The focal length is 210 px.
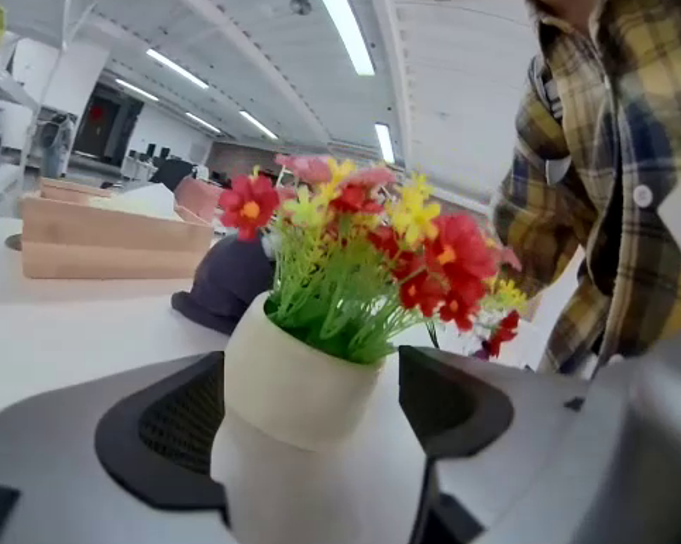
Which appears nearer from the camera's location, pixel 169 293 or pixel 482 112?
pixel 169 293

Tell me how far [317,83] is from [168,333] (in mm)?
3725

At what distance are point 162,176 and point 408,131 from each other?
3316mm

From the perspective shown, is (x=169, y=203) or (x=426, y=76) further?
(x=426, y=76)

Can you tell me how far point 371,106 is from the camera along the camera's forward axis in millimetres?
2728

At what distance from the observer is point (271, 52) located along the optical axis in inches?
76.24

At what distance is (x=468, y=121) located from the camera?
2257mm

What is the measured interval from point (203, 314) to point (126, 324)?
76 millimetres

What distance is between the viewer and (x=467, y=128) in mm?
2409

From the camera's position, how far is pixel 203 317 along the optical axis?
0.192 meters

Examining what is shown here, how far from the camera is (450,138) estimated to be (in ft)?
9.200

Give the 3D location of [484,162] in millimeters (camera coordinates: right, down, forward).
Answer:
(2438, -1726, 3002)

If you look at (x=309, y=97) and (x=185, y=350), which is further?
(x=309, y=97)

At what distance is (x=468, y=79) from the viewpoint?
1584mm

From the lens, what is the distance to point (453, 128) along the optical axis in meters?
2.548

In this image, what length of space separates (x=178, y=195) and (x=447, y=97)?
3.343 metres

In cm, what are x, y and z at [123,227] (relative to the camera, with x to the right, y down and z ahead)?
(-22.4, -4.1, 15.2)
